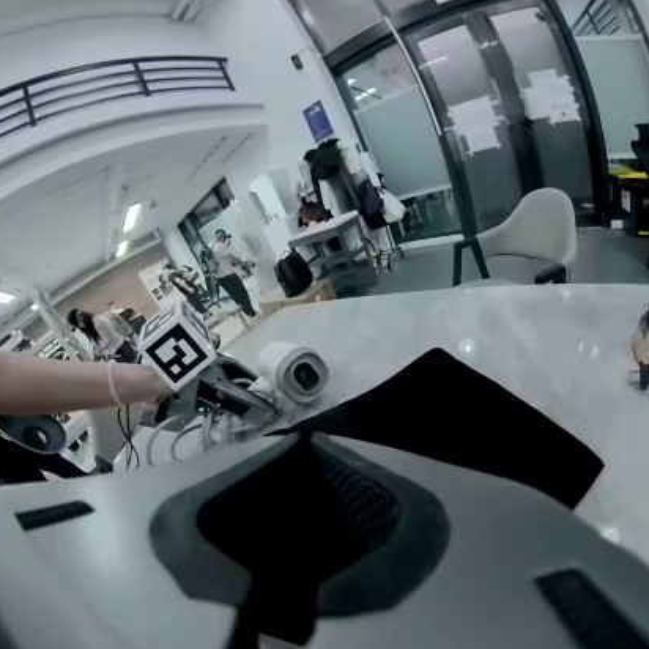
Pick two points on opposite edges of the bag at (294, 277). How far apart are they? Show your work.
Actual size ≈ 41.1 cm
Endpoints: (282, 255), (303, 292)
Size in the image = √((303 − 282)² + (292 − 255)²) = 43 px
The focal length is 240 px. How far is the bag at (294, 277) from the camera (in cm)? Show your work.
Depth = focal length × actual size ÷ size in the image = 240 × 41.1 ÷ 43 = 229.4 cm
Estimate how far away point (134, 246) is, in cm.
420.7
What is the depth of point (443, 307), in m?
0.404
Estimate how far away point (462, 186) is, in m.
2.202
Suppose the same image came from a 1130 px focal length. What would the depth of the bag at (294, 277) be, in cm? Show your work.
Depth = focal length × actual size ÷ size in the image = 1130 × 41.1 ÷ 43 = 1080.1 cm
